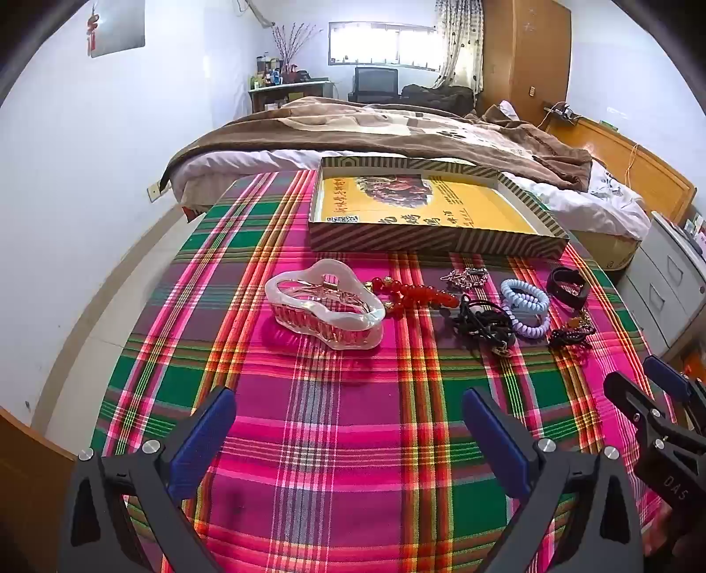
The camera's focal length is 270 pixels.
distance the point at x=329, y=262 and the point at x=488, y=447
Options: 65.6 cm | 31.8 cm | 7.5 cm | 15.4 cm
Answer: 15.4 cm
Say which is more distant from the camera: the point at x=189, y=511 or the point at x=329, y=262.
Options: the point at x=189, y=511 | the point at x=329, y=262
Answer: the point at x=329, y=262
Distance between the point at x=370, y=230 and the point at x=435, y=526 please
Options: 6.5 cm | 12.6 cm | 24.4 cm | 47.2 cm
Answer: 24.4 cm
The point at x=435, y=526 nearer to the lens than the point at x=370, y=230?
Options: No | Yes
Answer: Yes
